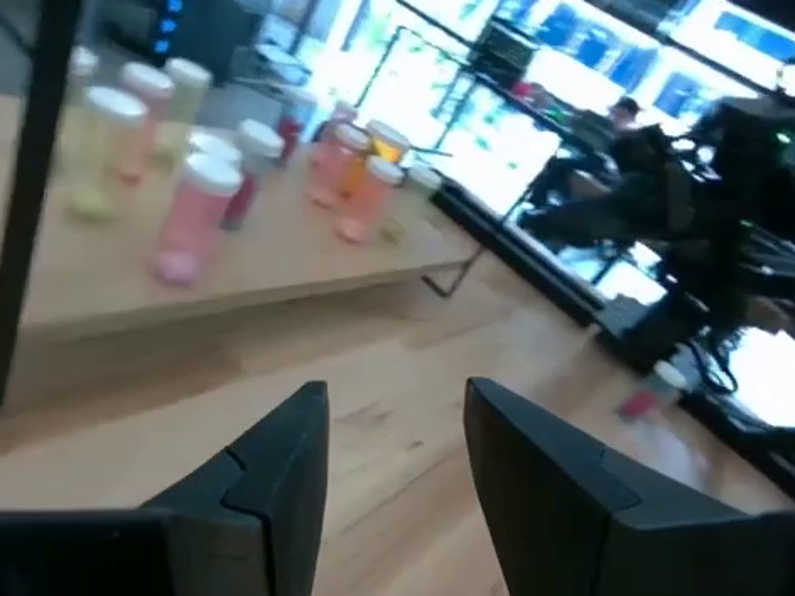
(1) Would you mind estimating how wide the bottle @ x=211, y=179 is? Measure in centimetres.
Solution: 2.4 centimetres
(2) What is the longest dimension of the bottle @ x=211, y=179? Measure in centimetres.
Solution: 6.5 centimetres
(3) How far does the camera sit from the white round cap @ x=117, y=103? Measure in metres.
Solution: 0.259 metres
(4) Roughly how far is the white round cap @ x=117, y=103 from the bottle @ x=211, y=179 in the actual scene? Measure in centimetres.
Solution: 6.4 centimetres
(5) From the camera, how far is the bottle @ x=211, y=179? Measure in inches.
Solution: 9.7 inches
